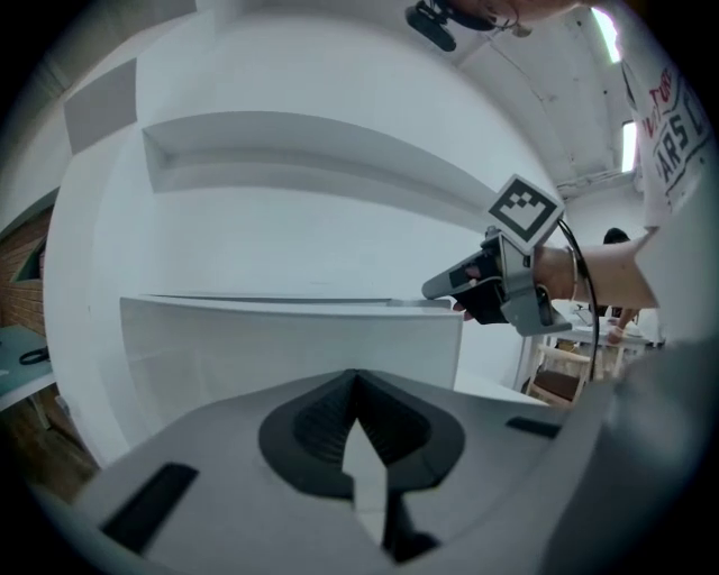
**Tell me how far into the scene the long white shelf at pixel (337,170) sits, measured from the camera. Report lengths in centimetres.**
51cm.

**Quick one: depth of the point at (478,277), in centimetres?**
17cm.

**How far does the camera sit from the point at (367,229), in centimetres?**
55cm.

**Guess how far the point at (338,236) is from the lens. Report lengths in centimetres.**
51cm.

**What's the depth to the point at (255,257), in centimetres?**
43cm.

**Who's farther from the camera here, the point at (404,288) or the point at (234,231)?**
The point at (404,288).

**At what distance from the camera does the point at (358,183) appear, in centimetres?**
53cm.

